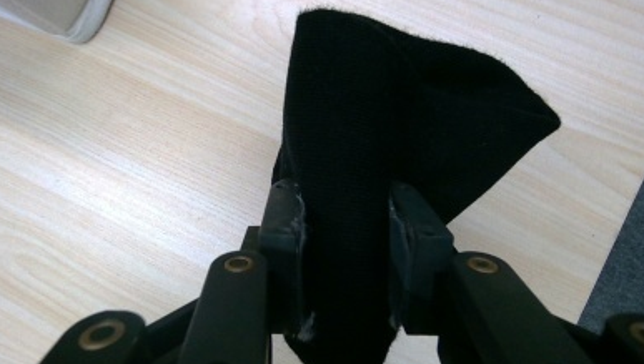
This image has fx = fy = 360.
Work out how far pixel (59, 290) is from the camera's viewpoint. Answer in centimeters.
Looks like 19.9 cm.

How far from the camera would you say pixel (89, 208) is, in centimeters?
Maybe 20.1 cm.

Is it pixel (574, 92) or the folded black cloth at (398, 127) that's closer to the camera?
The closer one is the folded black cloth at (398, 127).

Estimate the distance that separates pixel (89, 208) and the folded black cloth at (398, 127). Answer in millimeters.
Around 188 mm.

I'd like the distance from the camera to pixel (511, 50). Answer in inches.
Pixel (511, 50) sits about 7.6 in away.

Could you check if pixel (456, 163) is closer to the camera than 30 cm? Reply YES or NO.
YES

